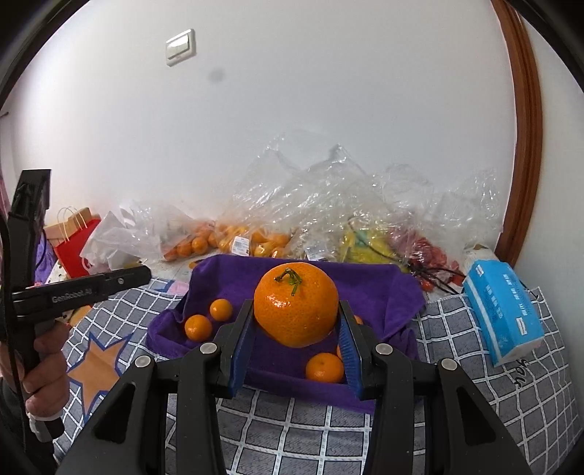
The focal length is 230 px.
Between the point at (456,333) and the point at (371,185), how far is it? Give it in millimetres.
roughly 243 mm
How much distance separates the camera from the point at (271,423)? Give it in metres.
0.190 m or so.
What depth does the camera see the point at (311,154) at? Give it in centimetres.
Roughly 43.0 cm from the viewpoint.
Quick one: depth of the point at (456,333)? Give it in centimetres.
About 23.8 cm from the camera.
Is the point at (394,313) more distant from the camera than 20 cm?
Yep.
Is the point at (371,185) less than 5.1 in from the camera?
Nope.
